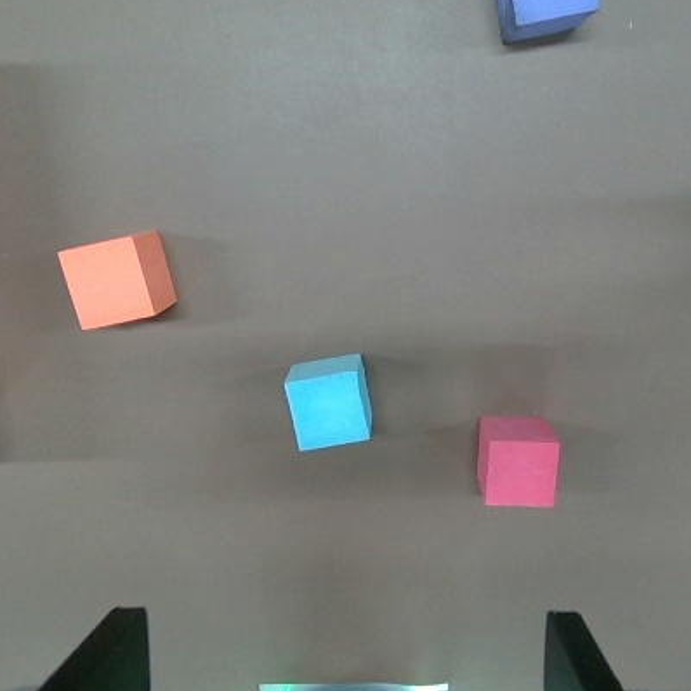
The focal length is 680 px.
(1) If the arm must stay on the far side of the red block at <519, 447> from the small orange foam cube at <118, 278>, which side of the red block at <519, 447> should it be on, right or left?
Solution: right
(2) If the red block at <519, 447> and the blue block at <327, 389> were packed in a box in reverse order from how the photo shows them, which side would the red block at <519, 447> be on, right or left?
Solution: left
(3) If someone pokes the right side of the blue block at <327, 389> from the camera's perspective, does it slide closer or farther with respect to the small orange foam cube at <118, 278>?
Solution: closer
(4) Viewed upside down, would the red block at <519, 447> look lower in the photo than the small orange foam cube at <118, 278>?
Solution: no
(5) To drag a selection box from the center of the small orange foam cube at <118, 278> to the center of the blue block at <327, 389> in top-origin pixel coordinates, would the y displacement be positive or negative?
Solution: positive
